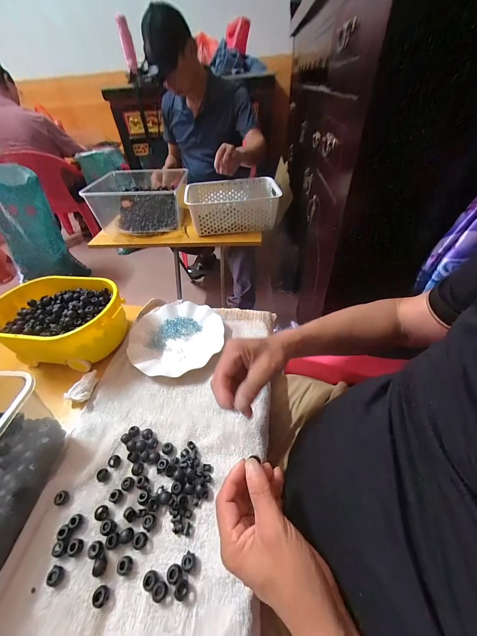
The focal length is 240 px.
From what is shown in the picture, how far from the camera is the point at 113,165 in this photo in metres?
1.476

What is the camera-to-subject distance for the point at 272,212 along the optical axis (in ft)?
2.645

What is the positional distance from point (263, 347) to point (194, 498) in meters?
0.209

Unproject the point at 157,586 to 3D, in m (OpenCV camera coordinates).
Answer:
(-0.084, 0.277, 0.252)

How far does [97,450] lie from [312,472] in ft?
1.016

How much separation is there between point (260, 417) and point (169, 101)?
123.5 cm

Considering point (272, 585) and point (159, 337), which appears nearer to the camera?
point (272, 585)

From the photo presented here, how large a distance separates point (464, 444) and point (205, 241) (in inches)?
30.28

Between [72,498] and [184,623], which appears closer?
[184,623]

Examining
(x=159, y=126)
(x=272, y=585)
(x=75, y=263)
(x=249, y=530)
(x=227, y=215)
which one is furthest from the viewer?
(x=75, y=263)

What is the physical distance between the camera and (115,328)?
449mm

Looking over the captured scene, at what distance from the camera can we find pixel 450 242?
0.464m

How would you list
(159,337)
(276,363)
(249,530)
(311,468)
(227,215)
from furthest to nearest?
(227,215)
(159,337)
(311,468)
(276,363)
(249,530)

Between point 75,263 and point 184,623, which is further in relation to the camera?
point 75,263

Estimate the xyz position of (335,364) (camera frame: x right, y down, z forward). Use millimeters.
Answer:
(164, 78, 411)

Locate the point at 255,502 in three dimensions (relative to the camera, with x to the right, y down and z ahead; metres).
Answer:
(0.017, 0.178, 0.235)

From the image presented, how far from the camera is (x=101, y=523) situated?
0.296 metres

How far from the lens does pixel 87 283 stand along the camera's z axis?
0.506 meters

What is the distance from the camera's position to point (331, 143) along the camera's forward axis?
56.7 cm

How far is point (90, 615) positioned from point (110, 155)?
183.1 cm

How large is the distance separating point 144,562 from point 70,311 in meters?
0.386

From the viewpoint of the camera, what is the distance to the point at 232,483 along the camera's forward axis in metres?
0.255

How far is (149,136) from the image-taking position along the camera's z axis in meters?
1.519
